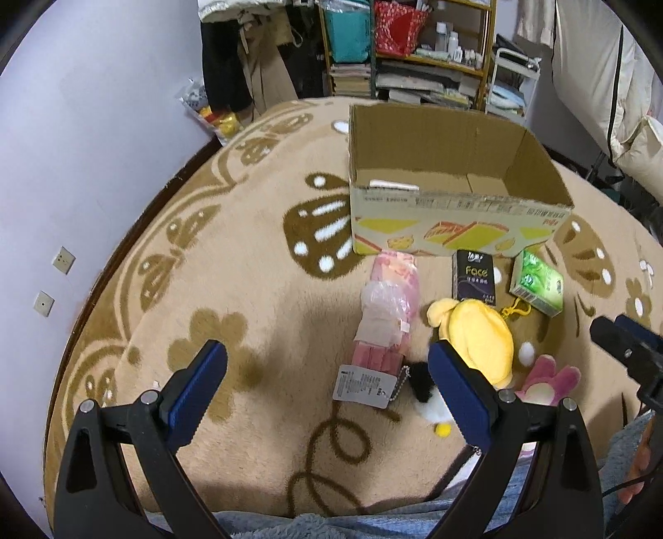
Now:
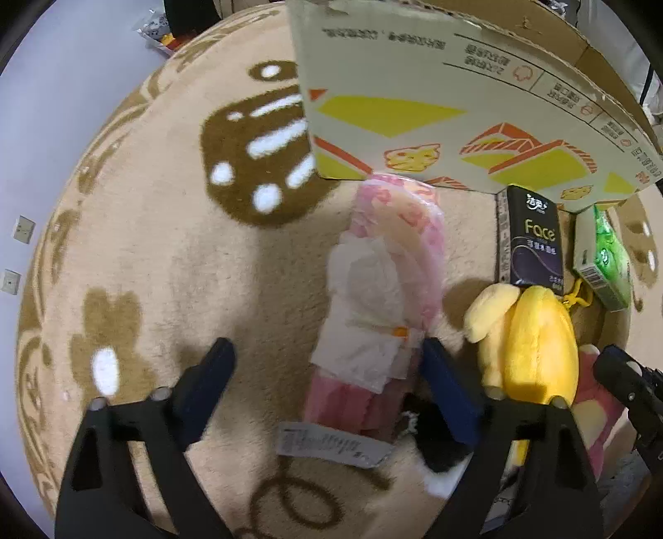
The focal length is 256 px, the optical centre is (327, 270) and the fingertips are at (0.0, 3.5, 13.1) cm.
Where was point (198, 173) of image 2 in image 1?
[284, 246]
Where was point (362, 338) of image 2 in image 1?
[379, 325]
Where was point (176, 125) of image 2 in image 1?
[260, 212]
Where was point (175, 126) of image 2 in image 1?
[259, 212]
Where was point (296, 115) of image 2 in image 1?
[339, 216]
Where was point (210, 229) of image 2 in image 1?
[295, 278]
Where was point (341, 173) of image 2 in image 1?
[366, 251]
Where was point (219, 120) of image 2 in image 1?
[294, 215]
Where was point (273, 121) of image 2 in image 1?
[327, 219]
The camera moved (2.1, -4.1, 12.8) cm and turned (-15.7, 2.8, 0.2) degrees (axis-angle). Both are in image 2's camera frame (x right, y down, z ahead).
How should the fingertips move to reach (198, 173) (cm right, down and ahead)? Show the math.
Match in image 1: (284, 246)
Lens distortion: too large to triangulate
Depth by eye ≈ 14.6 cm
Right of the camera ≈ -8.6 cm
Down from the camera ≈ -6.4 cm
Offset = (right, down, depth) - fingertips = (-8.6, -6.4, 14.6) - (0.0, 3.5, 13.1) = (-8.6, -9.9, 1.5) cm
Between the fingers? no
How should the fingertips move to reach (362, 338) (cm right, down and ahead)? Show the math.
Match in image 1: (379, 325)
Lens distortion: small
Without the rotation = (379, 325) rotated by (15.7, -2.8, -0.2) degrees = (365, 254)
Disparity in y = 254 - 338 = -84 px
Pixels from centre = 254 - 270 = -16 px
Depth = (focal length · move down - pixels from centre · move ahead) / disparity = (256 · (-4.1) - (-16) · 12.8) / (-84) = (-1049.6 - (-204.8)) / (-84) = -844.8 / (-84) = 10.1 cm
Right of the camera = (x - centre x) · depth / focal length = (362 - 327) · 10.1 / 256 = 1.4 cm
Down from the camera = (y - centre y) · depth / focal length = (338 - 270) · 10.1 / 256 = 2.7 cm
Offset = (right, down, depth) - fingertips = (1.4, 2.7, 10.1) - (0.0, 3.5, 13.1) = (1.4, -0.8, -3.0) cm
Between the fingers? maybe
